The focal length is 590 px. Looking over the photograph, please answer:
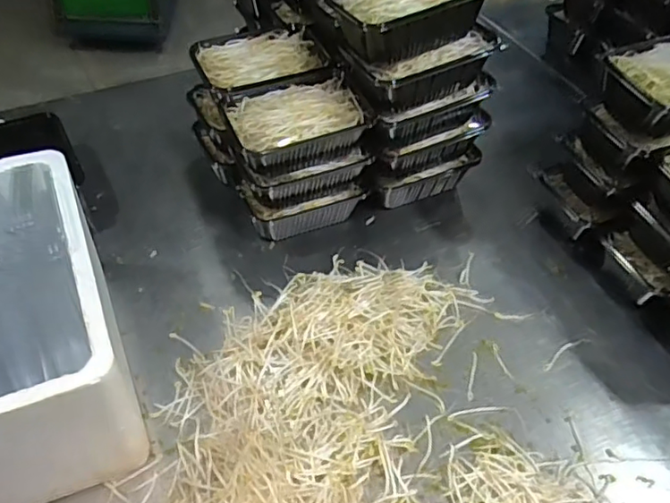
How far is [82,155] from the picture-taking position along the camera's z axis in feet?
2.995

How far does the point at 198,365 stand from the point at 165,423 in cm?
7.6

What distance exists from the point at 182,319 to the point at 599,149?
59.3 cm

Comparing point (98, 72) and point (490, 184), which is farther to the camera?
point (98, 72)

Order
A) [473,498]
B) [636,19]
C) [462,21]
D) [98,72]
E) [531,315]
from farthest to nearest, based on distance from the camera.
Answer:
[98,72] > [636,19] > [531,315] > [462,21] > [473,498]

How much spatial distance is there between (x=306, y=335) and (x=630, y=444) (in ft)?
1.264

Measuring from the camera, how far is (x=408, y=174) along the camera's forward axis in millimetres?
859

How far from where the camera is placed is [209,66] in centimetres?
79.0

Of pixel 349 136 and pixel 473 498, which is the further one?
pixel 349 136

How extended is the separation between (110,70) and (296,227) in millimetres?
2024

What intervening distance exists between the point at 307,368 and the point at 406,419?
12.7 centimetres

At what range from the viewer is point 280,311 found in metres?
0.736

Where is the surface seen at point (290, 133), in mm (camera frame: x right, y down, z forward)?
(-54, -142, 708)

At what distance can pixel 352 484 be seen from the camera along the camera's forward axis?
0.622m

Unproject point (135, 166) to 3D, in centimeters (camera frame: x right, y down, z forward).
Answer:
(-31.4, -13.3, 90.6)

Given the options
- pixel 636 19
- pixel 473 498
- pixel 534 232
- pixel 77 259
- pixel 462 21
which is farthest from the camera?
pixel 636 19

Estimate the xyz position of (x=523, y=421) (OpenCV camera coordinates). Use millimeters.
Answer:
(217, 196, 695)

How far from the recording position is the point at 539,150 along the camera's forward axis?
104.5cm

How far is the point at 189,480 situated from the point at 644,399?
53.8 cm

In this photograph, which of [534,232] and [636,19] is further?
[636,19]

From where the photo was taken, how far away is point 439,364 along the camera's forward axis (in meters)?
0.734

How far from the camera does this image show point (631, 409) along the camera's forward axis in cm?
71.9

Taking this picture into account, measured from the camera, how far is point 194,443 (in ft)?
2.051
